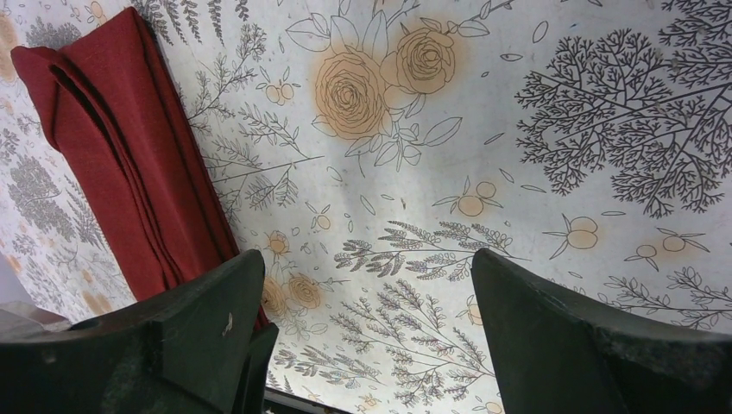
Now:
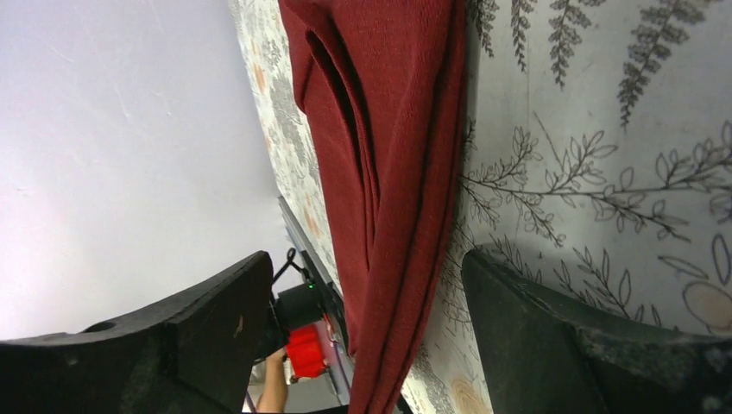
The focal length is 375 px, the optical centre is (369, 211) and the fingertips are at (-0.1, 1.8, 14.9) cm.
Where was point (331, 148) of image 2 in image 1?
[91, 163]
